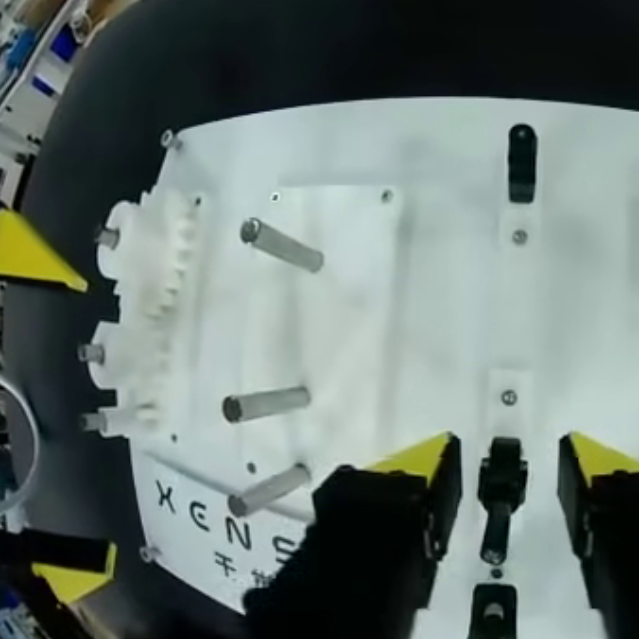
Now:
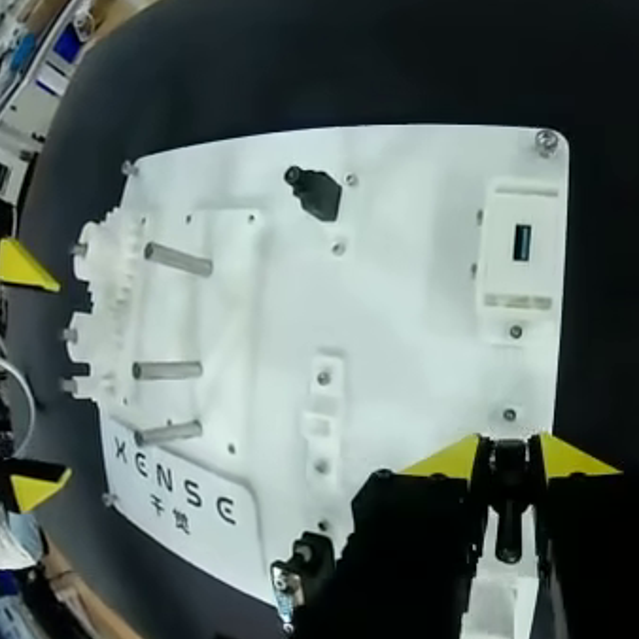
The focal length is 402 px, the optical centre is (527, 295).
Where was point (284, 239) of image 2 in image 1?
[434, 223]
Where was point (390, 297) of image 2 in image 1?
[589, 294]
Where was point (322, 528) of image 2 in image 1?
[496, 576]
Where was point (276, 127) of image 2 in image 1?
[393, 94]
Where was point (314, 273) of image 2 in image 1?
[485, 265]
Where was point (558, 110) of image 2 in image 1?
out of view
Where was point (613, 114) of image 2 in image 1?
out of view
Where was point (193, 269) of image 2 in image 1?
[299, 260]
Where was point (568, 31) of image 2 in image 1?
out of view
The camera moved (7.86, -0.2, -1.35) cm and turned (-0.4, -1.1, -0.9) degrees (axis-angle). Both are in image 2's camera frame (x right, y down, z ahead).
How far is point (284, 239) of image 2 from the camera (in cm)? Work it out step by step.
Same point in image 1: (434, 223)
Lens distortion: too large to triangulate
Depth by eye ≈ 15.7 cm
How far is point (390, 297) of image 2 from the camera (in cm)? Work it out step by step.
Same point in image 1: (589, 294)
Lens distortion: small
Without the rotation = (589, 294) rotated by (0.4, 1.1, 0.9) degrees = (597, 292)
Shift in x = 597 - 390 = 207 px
Pixels from centre = 597 - 527 = 70 px
Depth = (focal length · move right - pixels from centre · move ahead) / shift = (402 · 7.86 - 70 · (-1.35)) / 207 = (3159.72 - (-94.5)) / 207 = 3254.22 / 207 = 15.7 cm
